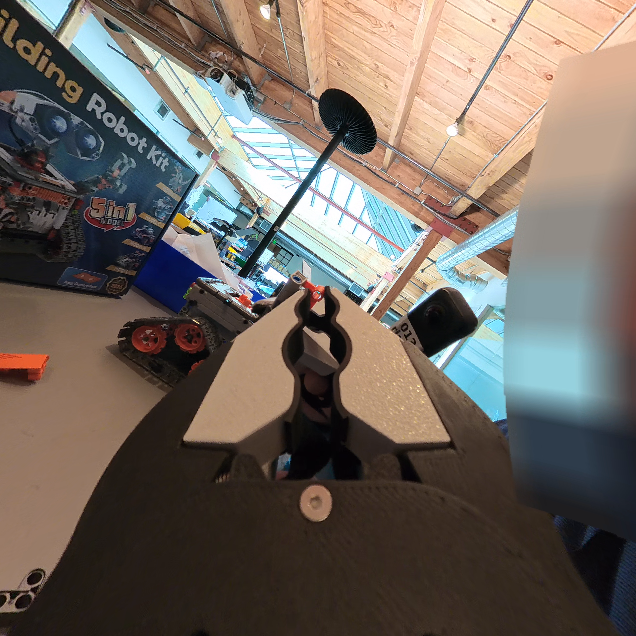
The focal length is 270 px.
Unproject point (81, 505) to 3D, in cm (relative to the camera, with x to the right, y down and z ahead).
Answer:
(-13.7, 10.8, 15.4)

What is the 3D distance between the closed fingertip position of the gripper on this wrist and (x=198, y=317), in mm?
217

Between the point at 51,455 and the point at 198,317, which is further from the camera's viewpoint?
the point at 198,317

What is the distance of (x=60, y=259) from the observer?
0.310 m

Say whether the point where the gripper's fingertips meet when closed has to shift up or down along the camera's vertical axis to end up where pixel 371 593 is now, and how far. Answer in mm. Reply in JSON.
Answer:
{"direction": "down", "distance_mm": 56}

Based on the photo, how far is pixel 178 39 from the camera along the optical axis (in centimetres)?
403.7

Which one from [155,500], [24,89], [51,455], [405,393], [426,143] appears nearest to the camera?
[155,500]

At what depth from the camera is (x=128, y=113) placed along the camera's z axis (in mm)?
286

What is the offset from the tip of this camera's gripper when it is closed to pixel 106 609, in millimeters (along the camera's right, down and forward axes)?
(-30, 57, -114)

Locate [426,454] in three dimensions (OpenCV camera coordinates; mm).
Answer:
(25, 31, 61)

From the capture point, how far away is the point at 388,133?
12.201 ft

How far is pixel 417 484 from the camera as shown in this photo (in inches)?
2.06

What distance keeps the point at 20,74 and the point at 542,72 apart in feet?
10.743

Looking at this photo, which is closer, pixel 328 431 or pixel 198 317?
pixel 328 431

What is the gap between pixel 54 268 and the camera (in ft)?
1.020

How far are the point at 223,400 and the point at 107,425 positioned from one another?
0.205 m

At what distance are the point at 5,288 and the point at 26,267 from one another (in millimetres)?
29

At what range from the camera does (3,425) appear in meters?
0.165

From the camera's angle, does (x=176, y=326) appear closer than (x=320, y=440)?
No

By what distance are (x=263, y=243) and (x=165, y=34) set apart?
192.19 inches

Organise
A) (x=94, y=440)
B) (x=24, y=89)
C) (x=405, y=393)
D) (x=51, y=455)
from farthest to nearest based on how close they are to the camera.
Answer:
(x=24, y=89) → (x=94, y=440) → (x=51, y=455) → (x=405, y=393)

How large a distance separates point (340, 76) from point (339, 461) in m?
4.543

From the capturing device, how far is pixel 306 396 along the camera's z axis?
0.690ft

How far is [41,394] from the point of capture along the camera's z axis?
0.197 meters

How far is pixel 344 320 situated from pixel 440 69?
3.659m

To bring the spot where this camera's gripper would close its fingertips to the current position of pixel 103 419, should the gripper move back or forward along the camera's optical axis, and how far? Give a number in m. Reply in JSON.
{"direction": "forward", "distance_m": 0.060}

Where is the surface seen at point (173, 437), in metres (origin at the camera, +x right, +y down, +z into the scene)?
(-0.035, 0.029, 0.064)
